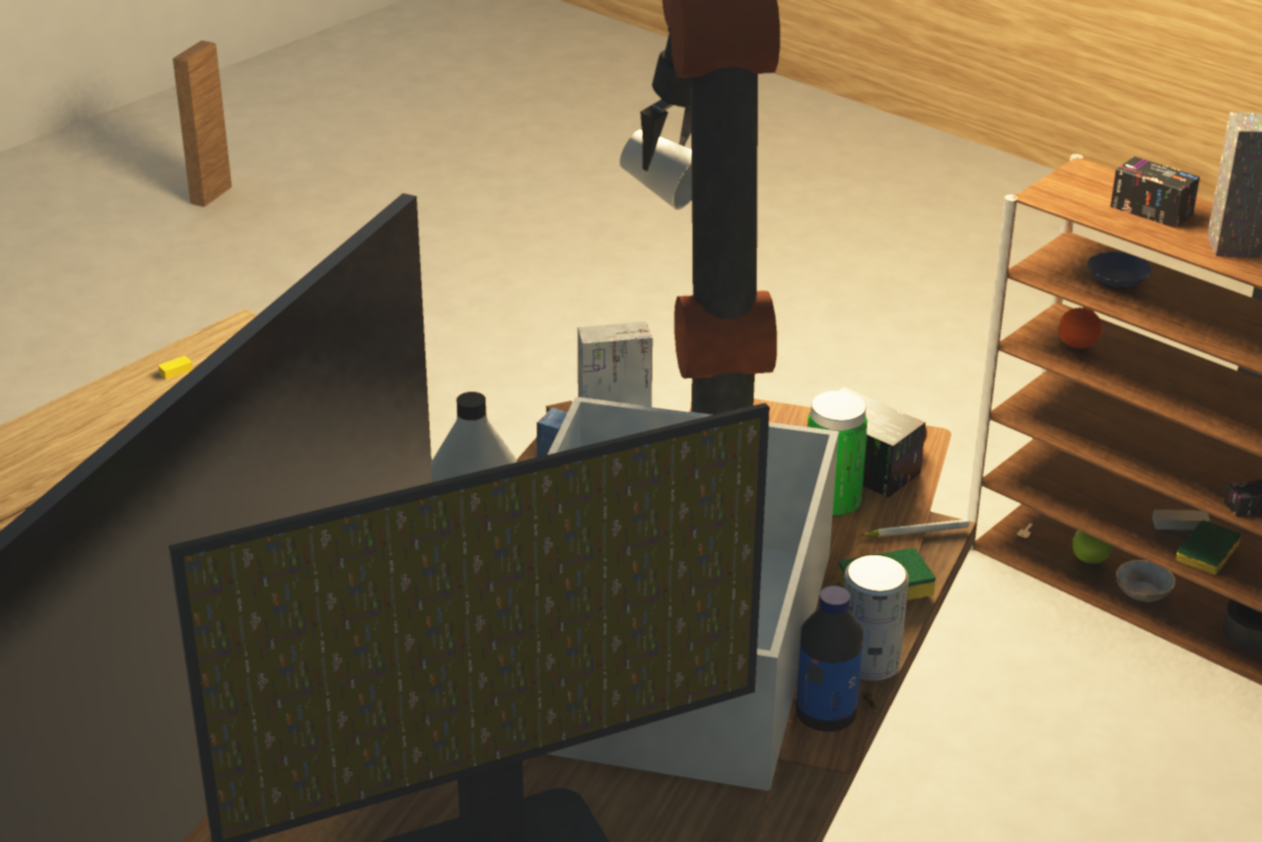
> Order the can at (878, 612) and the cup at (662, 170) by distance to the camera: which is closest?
the can
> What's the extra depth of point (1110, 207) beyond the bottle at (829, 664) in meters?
1.39 m
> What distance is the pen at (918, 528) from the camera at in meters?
2.37 m
